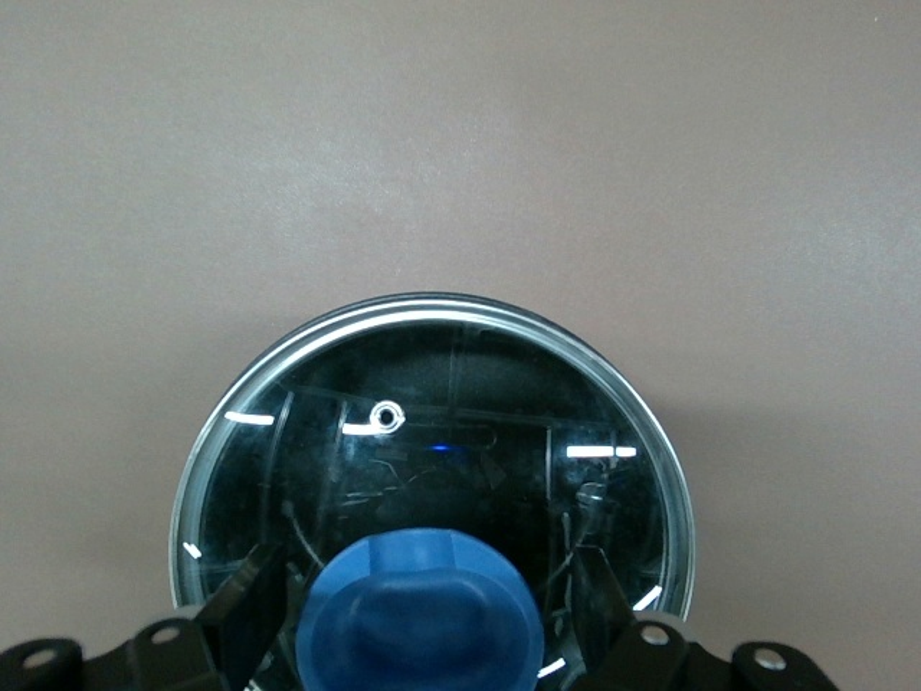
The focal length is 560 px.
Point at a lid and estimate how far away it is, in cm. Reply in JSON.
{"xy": [433, 409], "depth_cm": 17.6}
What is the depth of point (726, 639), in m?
0.280
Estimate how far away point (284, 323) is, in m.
0.264
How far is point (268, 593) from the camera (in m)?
0.140
